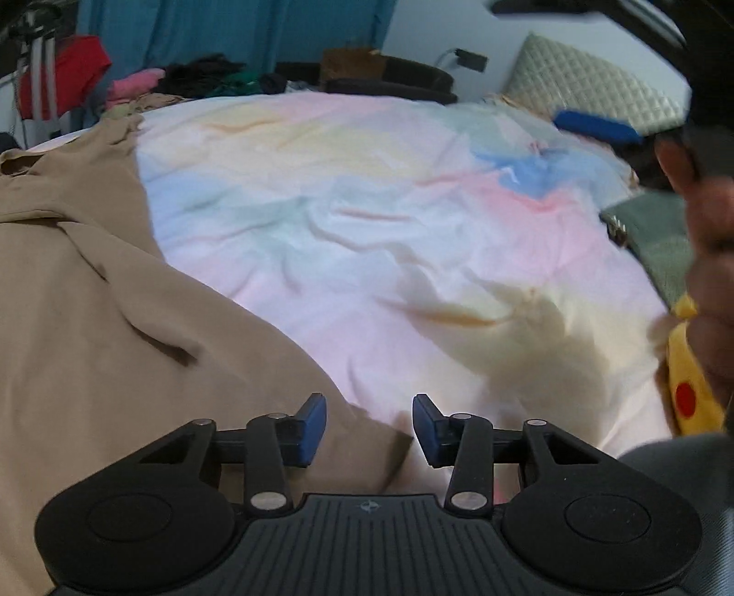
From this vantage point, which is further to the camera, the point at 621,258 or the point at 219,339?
the point at 621,258

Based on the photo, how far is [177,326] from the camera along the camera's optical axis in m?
0.154

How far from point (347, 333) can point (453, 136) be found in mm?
562

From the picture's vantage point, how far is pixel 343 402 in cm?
16.1

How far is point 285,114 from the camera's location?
1.655ft

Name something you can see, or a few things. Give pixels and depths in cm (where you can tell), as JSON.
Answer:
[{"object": "tan shirt", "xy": [92, 298]}, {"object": "bed", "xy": [390, 192], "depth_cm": 37.5}, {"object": "red garment", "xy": [69, 64]}, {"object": "teal curtain", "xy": [230, 26]}, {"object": "grey-green cloth", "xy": [661, 238]}]

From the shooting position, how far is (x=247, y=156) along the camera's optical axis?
0.369 meters

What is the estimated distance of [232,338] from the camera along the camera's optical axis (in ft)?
0.521

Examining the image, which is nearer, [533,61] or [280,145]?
[280,145]

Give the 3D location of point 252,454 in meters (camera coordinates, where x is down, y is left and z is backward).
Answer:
(0.034, 0.030, -0.076)

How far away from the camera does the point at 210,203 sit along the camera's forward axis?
0.922 feet

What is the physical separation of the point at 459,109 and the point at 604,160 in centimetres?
43.7

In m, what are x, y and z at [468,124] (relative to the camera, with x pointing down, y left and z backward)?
(-0.455, -0.224, -0.684)

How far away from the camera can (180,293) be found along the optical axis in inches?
6.51

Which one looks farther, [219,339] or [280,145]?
[280,145]

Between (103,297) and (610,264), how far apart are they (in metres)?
0.582

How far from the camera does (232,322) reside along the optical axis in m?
0.163

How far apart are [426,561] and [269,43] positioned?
1868 millimetres
